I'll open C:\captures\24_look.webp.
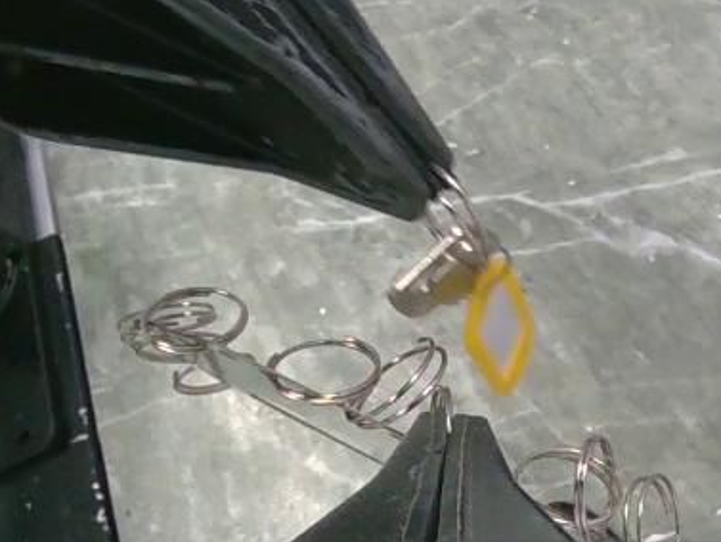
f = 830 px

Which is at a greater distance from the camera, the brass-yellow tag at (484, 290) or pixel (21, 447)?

pixel (21, 447)

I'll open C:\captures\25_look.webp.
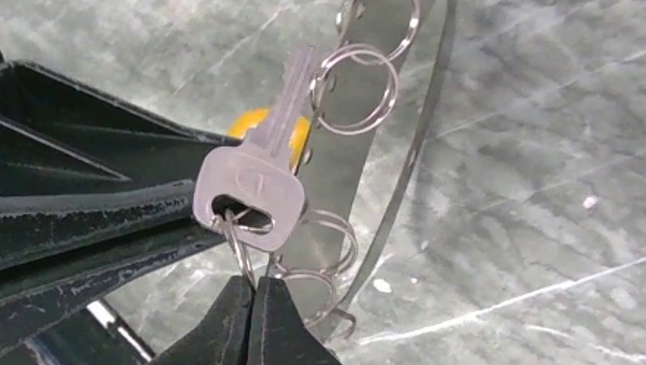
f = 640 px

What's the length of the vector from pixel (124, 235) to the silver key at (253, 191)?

~3.1 cm

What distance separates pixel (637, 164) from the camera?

~24.5 cm

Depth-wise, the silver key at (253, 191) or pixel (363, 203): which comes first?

the silver key at (253, 191)

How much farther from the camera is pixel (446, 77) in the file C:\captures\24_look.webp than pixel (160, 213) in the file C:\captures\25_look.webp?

27.5 cm

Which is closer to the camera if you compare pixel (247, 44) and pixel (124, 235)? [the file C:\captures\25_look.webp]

pixel (124, 235)

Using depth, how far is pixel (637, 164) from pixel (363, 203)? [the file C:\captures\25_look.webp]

~10.9 cm

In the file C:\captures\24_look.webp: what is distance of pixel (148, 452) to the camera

~38.3 cm

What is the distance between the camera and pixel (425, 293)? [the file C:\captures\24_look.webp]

~16.7 cm

